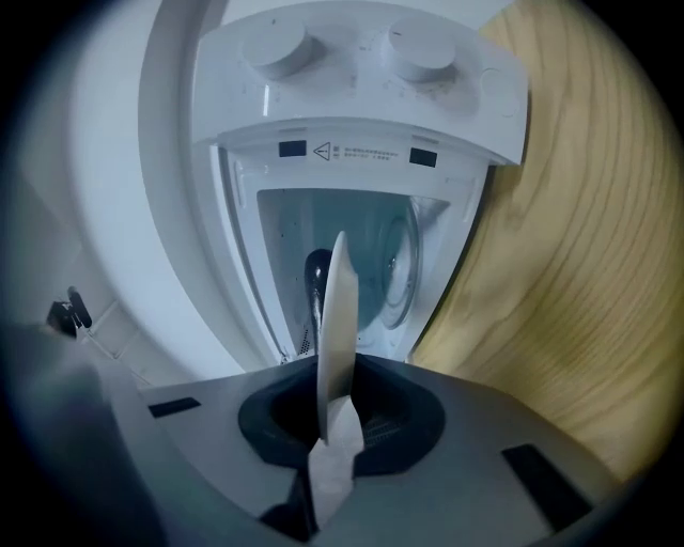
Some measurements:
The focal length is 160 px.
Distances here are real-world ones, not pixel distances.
Q: dist the spot at pixel 315,215 to the spot at pixel 276,325?
A: 25.3cm
Q: Tell me how far into the scene the spot at pixel 249,276 sits, measured from the camera.
A: 18.1cm
Q: Report the depth value at the spot at pixel 376,143.
A: 10.0cm
Q: How far apart, point to point, are the spot at pixel 249,276 and the spot at pixel 462,352?
A: 27.0cm
Q: Measure how far the spot at pixel 322,143 and the spot at pixel 478,247 are from each other.
A: 18.3cm
Q: Need to know if the spot at pixel 462,352 is further from the camera than the spot at pixel 322,143. Answer yes or no.
A: yes
Q: Please report the distance between the lens and the spot at pixel 276,325.
A: 23.5cm
Q: Estimate depth: the spot at pixel 315,215.
A: 36.0cm
